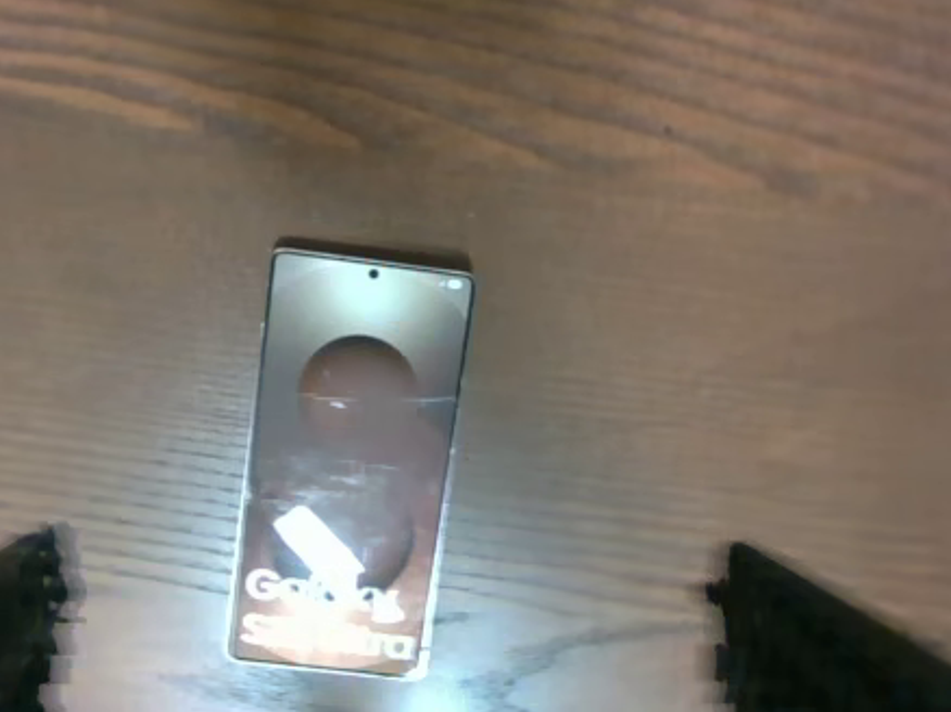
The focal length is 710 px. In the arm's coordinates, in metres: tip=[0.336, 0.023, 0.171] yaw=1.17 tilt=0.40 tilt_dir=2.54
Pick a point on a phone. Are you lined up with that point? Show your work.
Phone: pixel (368, 318)
Going straight down, the gripper lands at: (363, 387)
Gap right in the image ≈ 0.001 m
Gap up in the image ≈ 0.026 m
Image right, in the arm's axes = (cos(yaw), sin(yaw)) = (cos(1.17), sin(1.17)) = (0.390, 0.921)
Image up, in the arm's axes = (-sin(yaw), cos(yaw)) = (-0.921, 0.390)
Move = gap right × image right + gap up × image up = 0.001 × (0.390, 0.921) + 0.026 × (-0.921, 0.390) = (-0.024, 0.011) m
New position = tip + move = (0.336, 0.023) + (-0.024, 0.011) = (0.312, 0.034) m
Length of the move = √((-0.024)² + 0.011²) = 0.026 m
Lined up (within 0.02 m)? 0.026 ≥ 0.02, so no
